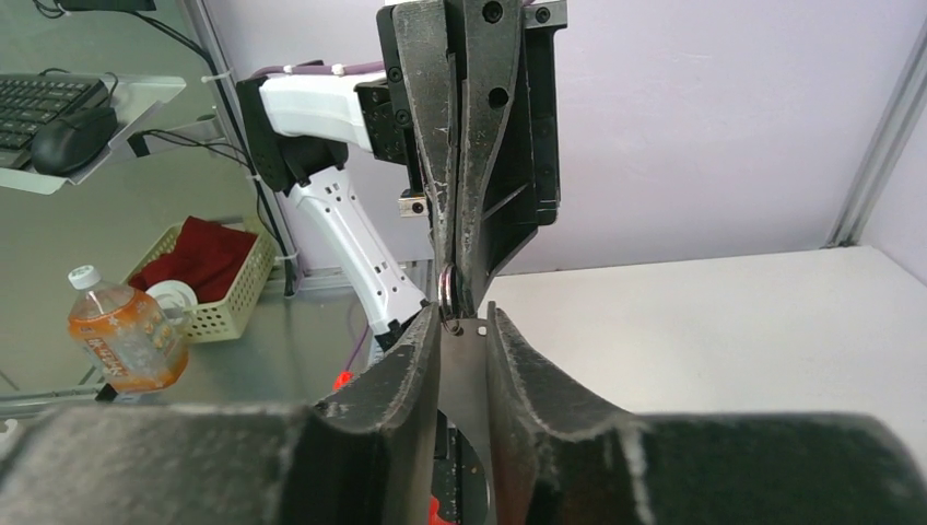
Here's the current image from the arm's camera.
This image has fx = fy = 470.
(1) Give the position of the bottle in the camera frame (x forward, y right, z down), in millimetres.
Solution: (607, -451, 86)
